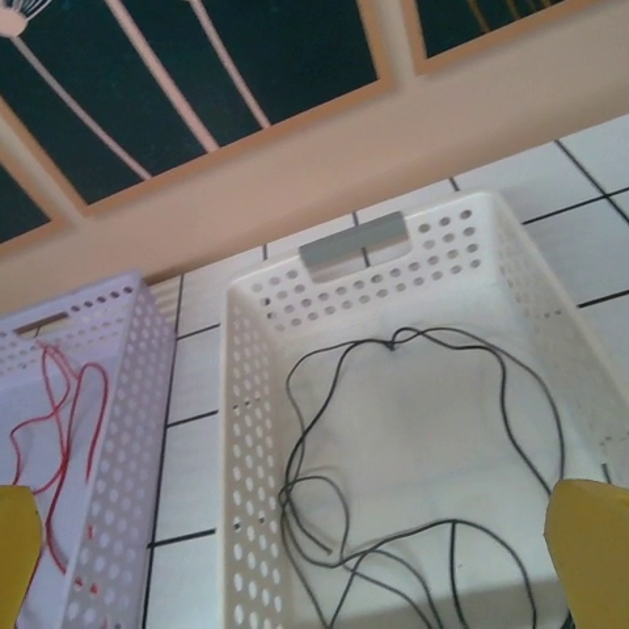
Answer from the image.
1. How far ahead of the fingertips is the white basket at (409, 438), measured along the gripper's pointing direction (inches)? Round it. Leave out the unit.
8
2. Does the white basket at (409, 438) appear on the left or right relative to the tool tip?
right
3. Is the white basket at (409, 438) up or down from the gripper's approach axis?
down
